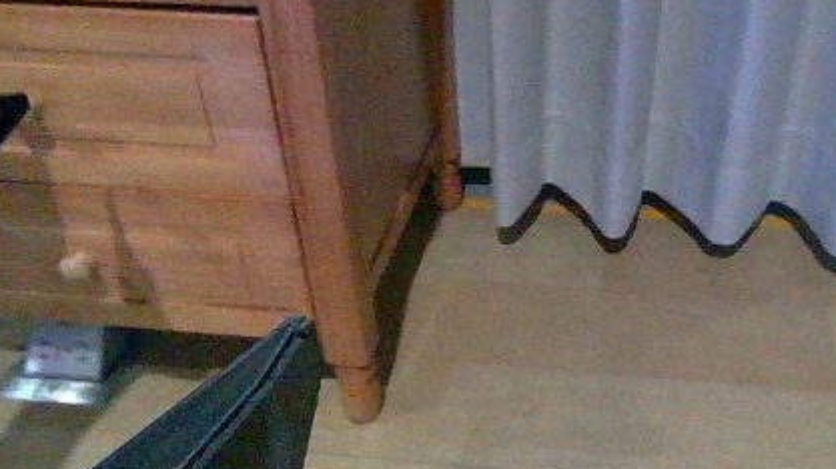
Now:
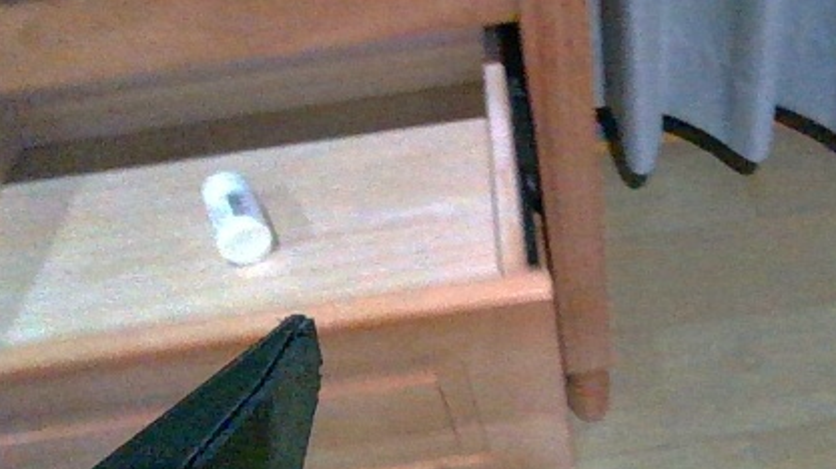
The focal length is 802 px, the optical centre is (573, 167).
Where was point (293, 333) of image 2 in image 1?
on the gripper
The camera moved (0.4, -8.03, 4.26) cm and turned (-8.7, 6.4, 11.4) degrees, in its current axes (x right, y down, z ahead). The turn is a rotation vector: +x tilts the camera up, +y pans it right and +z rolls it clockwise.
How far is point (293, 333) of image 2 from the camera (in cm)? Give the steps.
Same point in image 1: it moves with the camera, so can't triangulate
Depth by eye ≈ 9.4 cm
